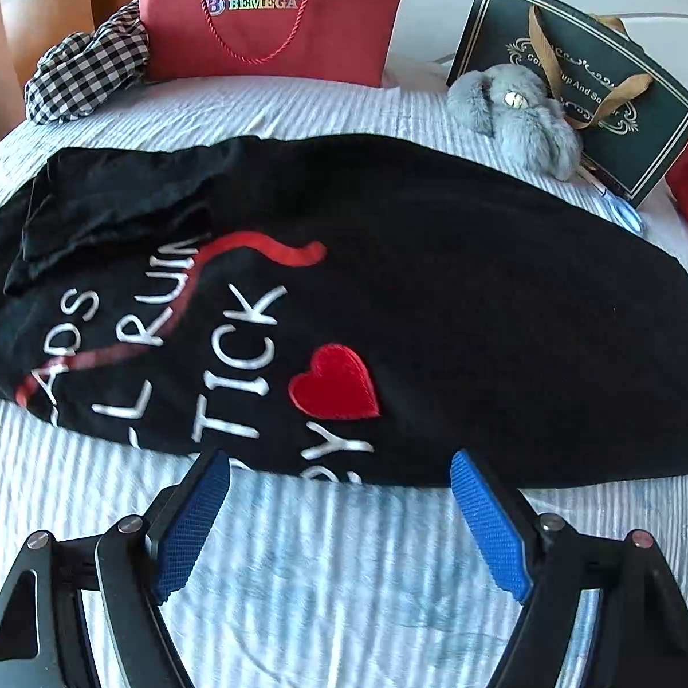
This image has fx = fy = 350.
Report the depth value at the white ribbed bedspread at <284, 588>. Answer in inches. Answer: approx. 4.5 in
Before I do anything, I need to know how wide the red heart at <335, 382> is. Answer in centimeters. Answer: approx. 3.5 cm
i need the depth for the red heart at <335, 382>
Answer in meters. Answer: approx. 0.146 m
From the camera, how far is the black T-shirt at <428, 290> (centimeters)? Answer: approx. 17.2 cm
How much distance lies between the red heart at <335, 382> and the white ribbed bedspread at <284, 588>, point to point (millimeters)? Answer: approx. 88 mm
